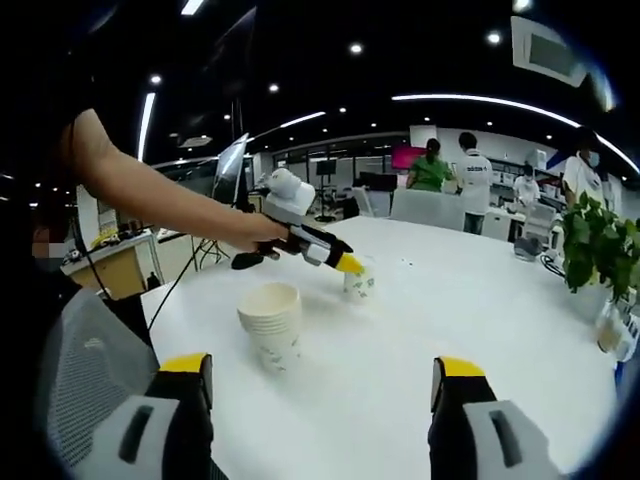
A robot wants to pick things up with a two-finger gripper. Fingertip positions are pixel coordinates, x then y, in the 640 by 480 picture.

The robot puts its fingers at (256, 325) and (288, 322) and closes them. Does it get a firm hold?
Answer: No

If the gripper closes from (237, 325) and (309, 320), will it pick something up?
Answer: Yes

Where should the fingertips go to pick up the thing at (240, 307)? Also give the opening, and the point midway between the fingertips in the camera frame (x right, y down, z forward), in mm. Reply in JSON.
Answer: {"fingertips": [[235, 326], [308, 313]], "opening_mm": 90, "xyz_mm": [-58, 75, 238]}

